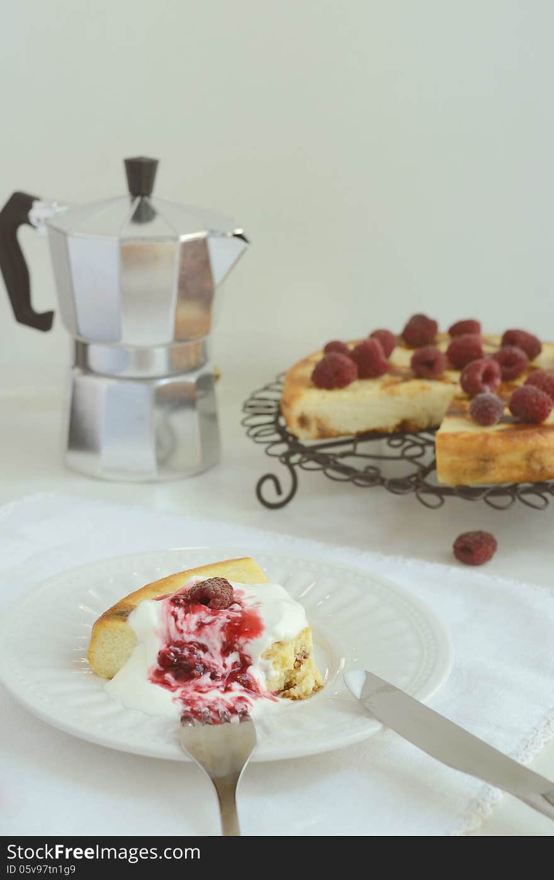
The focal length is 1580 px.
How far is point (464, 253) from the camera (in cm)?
121.2
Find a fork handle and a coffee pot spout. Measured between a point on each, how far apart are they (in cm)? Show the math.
Fork handle: pixel (228, 804), depth ≈ 53.5 cm
Coffee pot spout: pixel (225, 252), depth ≈ 91.8 cm
Offset across the image ≈ 23.3 cm
Depth offset = 91.8 - 53.5 = 38.3 cm
Total distance = √(offset across the image² + depth offset²) = √(23.3² + 38.3²) = 44.8 cm
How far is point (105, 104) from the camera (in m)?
1.16
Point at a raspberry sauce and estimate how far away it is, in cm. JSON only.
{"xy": [209, 656], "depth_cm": 60.4}
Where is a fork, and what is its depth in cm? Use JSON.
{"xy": [221, 758], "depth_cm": 55.1}
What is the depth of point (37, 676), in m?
0.60
